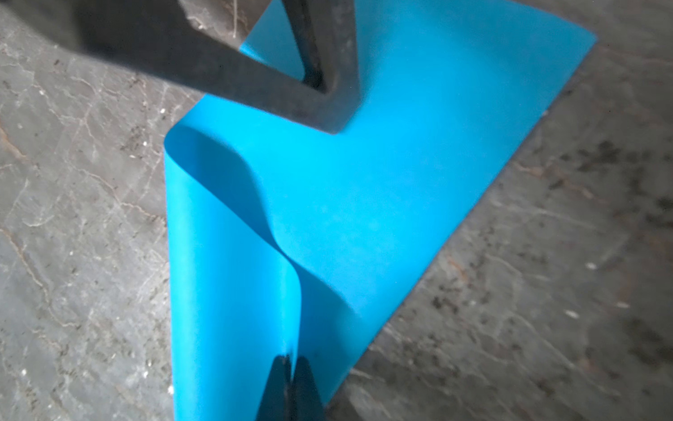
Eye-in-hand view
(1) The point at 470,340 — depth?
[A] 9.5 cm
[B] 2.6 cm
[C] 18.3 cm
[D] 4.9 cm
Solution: [A]
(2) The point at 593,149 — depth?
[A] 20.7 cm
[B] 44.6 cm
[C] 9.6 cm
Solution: [C]
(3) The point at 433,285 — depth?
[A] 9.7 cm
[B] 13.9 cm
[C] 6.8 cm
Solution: [A]
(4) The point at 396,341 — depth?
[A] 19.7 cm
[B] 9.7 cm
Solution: [B]
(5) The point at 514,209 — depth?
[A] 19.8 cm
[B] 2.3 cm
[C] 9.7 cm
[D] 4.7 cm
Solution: [C]
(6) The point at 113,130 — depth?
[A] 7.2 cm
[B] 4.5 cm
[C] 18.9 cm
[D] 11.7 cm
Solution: [D]
